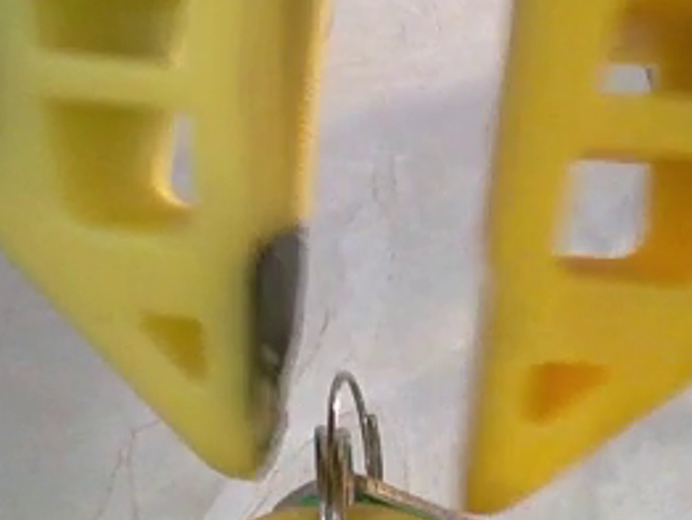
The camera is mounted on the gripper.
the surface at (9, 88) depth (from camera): 7.0 centimetres
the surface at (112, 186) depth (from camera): 7.7 centimetres
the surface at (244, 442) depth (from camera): 8.1 centimetres
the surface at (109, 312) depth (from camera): 7.7 centimetres
